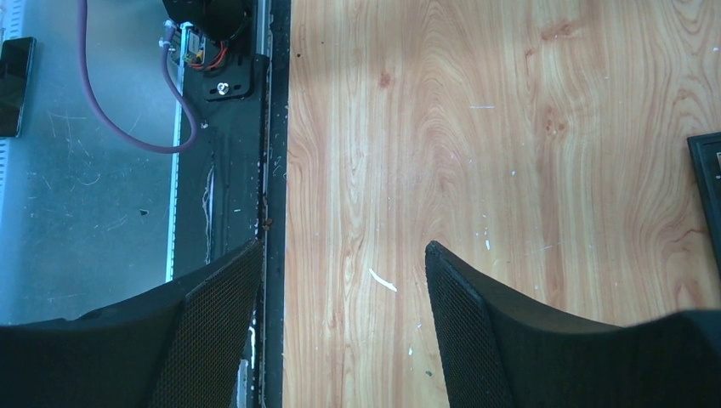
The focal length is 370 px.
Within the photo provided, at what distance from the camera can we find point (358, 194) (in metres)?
0.38

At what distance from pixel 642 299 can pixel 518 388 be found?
12.19 inches

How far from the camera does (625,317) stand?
0.30 meters

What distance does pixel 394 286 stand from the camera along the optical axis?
1.183ft

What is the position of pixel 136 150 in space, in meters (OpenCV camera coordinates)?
(-0.297, -0.070, 0.488)

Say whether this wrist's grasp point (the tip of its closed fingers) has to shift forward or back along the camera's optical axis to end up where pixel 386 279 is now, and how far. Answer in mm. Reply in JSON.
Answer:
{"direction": "forward", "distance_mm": 215}

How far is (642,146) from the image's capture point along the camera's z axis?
0.31m

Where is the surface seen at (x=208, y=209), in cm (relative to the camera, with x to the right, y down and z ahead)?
(-17.8, 0.9, 43.8)

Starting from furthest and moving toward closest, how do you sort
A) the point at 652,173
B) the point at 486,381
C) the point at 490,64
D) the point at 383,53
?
the point at 383,53
the point at 490,64
the point at 652,173
the point at 486,381

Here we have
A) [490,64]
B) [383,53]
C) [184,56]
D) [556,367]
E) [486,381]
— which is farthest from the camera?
[184,56]

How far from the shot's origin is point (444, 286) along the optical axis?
0.12m

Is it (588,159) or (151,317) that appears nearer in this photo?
(151,317)

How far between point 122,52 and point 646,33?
2.057 feet

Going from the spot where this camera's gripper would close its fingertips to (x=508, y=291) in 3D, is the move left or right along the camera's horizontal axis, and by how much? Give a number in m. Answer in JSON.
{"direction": "right", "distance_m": 0.046}

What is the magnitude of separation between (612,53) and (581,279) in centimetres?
20.2

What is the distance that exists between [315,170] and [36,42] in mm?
553

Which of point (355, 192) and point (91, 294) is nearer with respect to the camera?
point (355, 192)

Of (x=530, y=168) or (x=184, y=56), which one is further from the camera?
(x=184, y=56)

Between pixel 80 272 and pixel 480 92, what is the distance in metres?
0.56

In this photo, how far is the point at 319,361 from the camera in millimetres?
377

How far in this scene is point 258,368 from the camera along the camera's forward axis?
0.40 metres

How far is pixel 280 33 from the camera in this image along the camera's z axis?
44.2 cm

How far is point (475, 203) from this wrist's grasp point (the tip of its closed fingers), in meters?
0.23

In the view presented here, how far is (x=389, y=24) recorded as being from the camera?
0.39 metres

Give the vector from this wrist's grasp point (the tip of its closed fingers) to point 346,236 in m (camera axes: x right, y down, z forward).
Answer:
(-0.005, 0.017, 0.234)

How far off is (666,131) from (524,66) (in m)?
0.13

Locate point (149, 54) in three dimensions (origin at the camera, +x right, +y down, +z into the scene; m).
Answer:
(-0.287, -0.203, 0.501)
